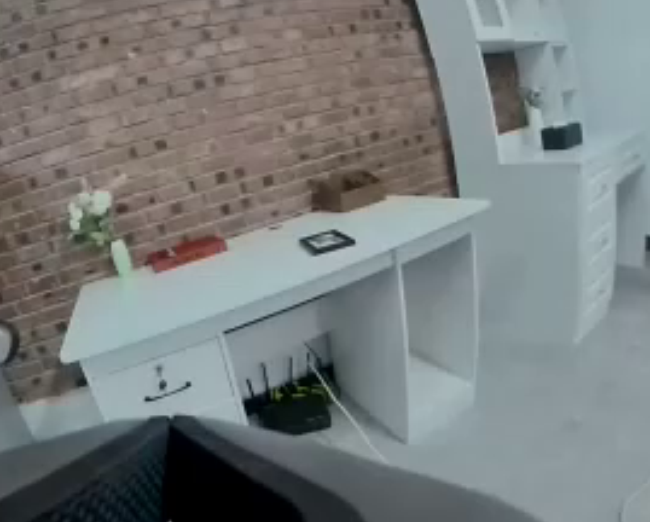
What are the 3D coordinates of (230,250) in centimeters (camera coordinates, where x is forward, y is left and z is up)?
(116.6, 29.9, 3.5)

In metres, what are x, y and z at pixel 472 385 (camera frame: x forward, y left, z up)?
(1.390, -0.557, -0.447)

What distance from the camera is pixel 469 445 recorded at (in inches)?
48.01

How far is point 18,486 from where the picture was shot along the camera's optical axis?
0.158 ft

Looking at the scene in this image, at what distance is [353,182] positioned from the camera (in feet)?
4.70

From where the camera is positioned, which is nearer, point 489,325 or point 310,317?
point 310,317

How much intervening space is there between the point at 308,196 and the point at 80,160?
87.8 centimetres

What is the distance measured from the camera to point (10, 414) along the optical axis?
90.9 cm

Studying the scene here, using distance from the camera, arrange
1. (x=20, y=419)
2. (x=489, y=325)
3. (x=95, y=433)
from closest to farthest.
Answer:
(x=95, y=433) < (x=20, y=419) < (x=489, y=325)

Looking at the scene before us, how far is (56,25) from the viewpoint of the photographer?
86.4 centimetres

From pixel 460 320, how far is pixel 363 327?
35.2 centimetres

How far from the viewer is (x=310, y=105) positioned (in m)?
1.43

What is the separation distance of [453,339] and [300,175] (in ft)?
2.75

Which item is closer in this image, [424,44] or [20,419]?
[20,419]

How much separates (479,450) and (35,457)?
1.40 metres

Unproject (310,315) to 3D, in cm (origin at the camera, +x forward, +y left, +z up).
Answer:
(148.5, 5.3, -21.5)

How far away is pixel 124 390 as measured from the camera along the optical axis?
0.71m

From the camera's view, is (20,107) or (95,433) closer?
(95,433)

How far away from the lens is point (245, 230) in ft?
4.49

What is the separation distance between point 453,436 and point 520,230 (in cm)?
88.4

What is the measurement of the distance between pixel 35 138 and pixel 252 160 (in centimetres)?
79.1

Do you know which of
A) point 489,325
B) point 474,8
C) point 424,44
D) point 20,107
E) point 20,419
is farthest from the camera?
point 489,325

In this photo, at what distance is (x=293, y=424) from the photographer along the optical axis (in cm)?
134.6
